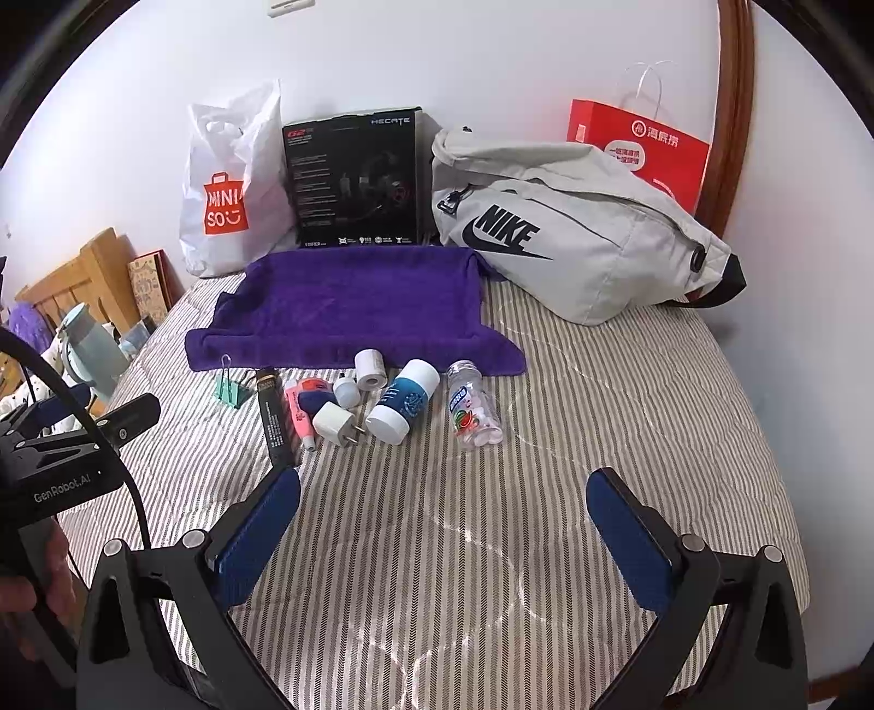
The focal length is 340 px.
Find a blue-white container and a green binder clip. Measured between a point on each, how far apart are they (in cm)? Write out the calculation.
Blue-white container: at (408, 395), depth ~ 28.3 cm
Green binder clip: at (232, 392), depth ~ 30.8 cm
Offset across the image ~ 19.7 cm
Depth offset = 30.8 - 28.3 = 2.5 cm
Total distance = sqrt(offset across the image**2 + depth offset**2) = sqrt(19.7**2 + 2.5**2) = 19.9 cm
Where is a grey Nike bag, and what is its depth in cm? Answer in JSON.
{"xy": [596, 242], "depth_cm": 32.2}
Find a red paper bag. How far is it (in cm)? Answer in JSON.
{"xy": [660, 154], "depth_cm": 36.1}
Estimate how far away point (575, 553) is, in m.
0.217
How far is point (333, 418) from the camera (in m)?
0.275
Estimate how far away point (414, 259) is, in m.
0.465
